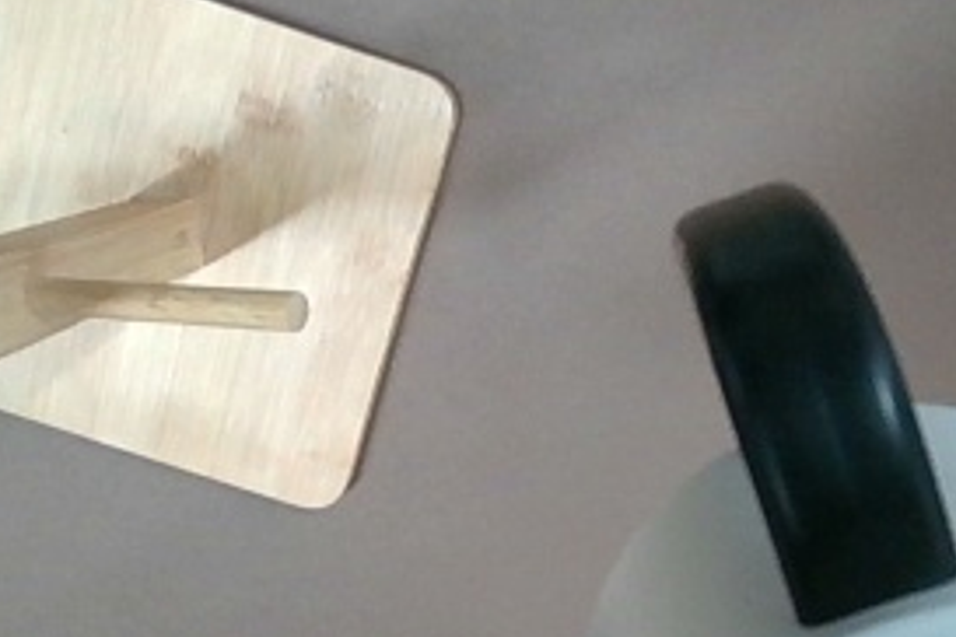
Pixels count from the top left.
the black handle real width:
1.5 cm
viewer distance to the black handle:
11.4 cm
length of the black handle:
3.8 cm
